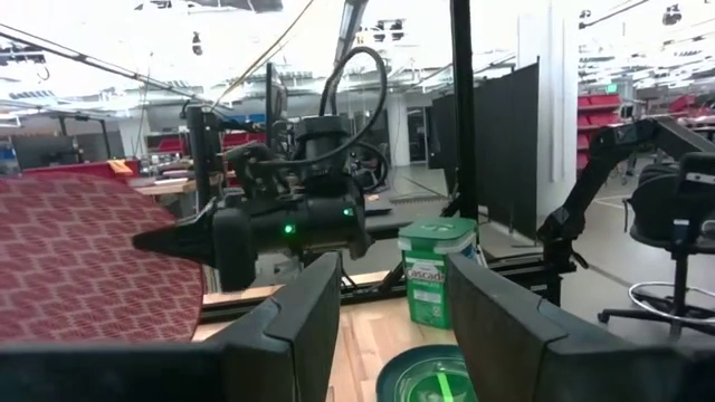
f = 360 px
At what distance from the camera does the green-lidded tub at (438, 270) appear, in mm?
696 mm
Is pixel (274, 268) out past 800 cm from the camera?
no
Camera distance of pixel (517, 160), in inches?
142.1 in
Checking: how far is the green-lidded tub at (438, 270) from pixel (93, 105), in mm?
5460 mm
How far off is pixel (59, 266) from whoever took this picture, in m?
0.289 m
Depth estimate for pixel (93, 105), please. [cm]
458.1 cm
